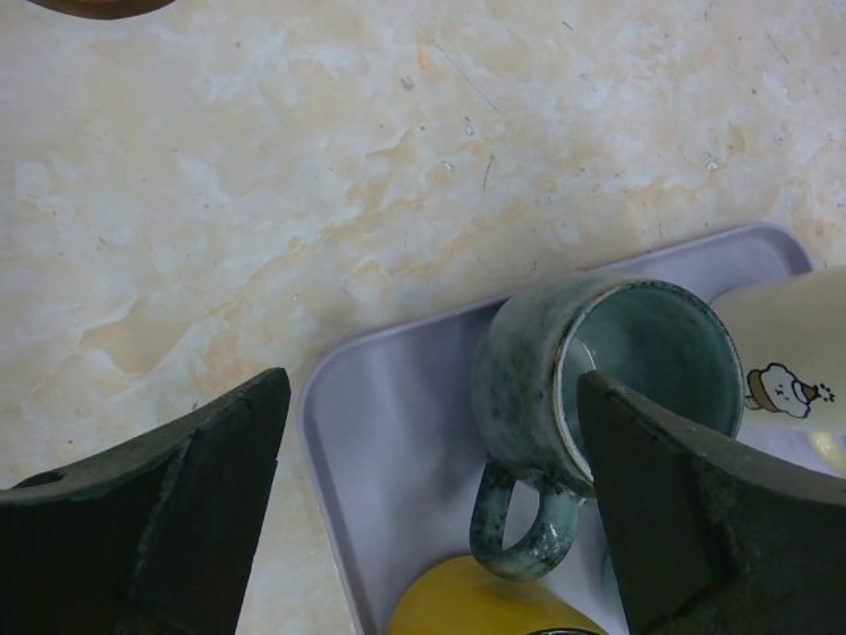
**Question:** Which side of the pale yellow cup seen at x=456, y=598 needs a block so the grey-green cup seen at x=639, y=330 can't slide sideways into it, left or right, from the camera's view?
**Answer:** Right

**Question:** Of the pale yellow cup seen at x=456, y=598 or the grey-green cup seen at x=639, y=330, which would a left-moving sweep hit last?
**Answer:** The pale yellow cup

